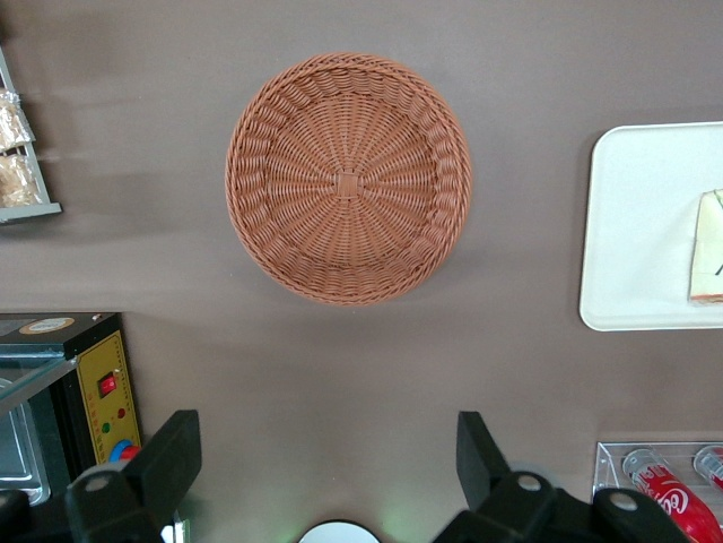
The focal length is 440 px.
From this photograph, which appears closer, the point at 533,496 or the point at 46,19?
the point at 533,496

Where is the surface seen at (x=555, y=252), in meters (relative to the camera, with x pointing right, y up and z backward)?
(0.252, 0.033, -0.578)

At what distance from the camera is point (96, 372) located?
569 mm

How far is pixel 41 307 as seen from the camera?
2.099 ft

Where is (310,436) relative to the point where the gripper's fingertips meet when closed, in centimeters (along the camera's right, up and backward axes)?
(-7.2, -19.1, -50.8)

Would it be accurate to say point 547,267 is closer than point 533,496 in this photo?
No

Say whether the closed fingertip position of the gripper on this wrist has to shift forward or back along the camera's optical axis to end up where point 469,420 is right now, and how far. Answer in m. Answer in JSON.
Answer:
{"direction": "back", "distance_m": 0.027}

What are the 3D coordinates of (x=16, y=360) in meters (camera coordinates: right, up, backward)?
(-0.412, -0.098, -0.516)

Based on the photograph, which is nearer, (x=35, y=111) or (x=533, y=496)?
(x=533, y=496)

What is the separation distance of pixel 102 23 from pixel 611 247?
0.702 meters

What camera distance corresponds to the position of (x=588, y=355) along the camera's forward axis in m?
0.613

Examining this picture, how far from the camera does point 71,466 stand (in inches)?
21.48

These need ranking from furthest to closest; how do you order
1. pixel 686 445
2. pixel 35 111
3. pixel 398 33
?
1. pixel 686 445
2. pixel 35 111
3. pixel 398 33

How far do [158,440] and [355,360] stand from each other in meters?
0.516

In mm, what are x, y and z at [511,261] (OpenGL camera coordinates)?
(196, 21, -584)

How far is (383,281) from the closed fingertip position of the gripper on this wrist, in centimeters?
40.3

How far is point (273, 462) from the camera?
68.8 centimetres

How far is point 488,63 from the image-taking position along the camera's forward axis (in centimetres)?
52.3

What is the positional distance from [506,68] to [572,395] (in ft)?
1.486

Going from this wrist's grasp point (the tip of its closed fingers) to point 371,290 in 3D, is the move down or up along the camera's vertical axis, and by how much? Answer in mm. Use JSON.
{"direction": "up", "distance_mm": 36}

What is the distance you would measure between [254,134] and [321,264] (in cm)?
18.1

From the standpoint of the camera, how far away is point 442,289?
1.965ft

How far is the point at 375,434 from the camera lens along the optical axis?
66.5 centimetres

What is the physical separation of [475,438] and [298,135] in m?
0.490

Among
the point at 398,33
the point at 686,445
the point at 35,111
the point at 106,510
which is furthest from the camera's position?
the point at 686,445

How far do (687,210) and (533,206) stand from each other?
19.3 centimetres

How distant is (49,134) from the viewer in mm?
574
